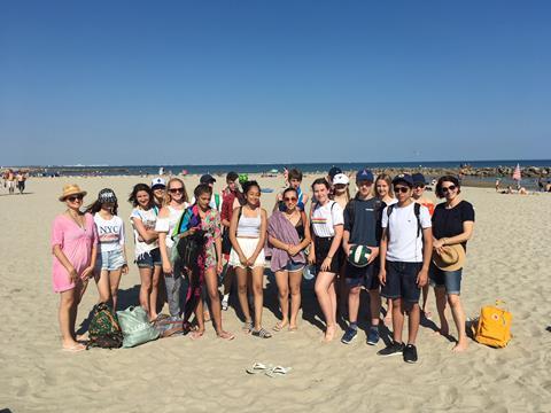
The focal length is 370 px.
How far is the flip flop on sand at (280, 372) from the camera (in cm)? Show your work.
Opposite edges: (266, 373), (291, 368)
Actual size ≈ 29.3 cm
Size in pixels = √((291 − 266)² + (373 − 368)²) = 25 px
Distance = focal length × actual size / size in pixels = 370 × 29.3 / 25 = 433.6 cm
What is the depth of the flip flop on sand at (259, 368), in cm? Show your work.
Opposite edges: (245, 368), (270, 367)
Actual size ≈ 28.6 cm
Size in pixels = √((270 − 245)² + (368 − 367)²) = 25 px
Distance = focal length × actual size / size in pixels = 370 × 28.6 / 25 = 423.3 cm
